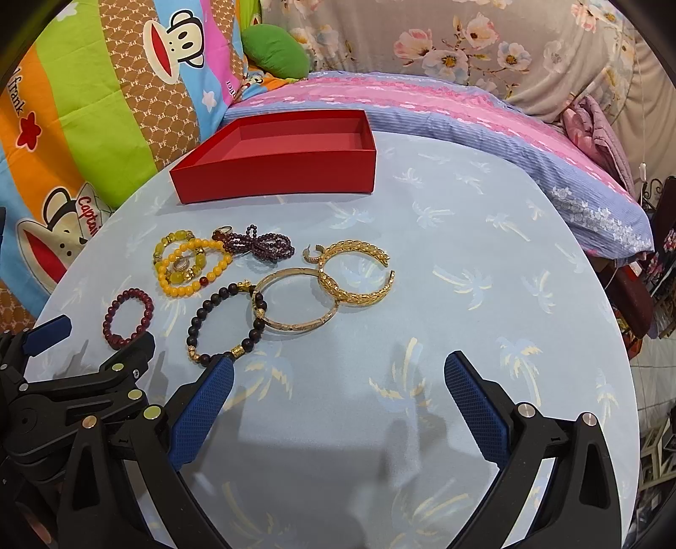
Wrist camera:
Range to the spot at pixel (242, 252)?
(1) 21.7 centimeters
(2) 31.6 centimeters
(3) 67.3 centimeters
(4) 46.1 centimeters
(1)
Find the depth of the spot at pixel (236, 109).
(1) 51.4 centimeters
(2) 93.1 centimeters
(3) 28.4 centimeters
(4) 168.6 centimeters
(1)
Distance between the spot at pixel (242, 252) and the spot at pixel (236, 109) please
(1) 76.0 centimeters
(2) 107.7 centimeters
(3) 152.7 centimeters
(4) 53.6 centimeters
(4)
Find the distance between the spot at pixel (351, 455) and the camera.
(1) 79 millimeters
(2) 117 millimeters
(2)
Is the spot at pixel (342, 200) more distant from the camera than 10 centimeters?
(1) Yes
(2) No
(1)
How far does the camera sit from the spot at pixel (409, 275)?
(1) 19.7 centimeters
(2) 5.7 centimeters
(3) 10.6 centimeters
(1)
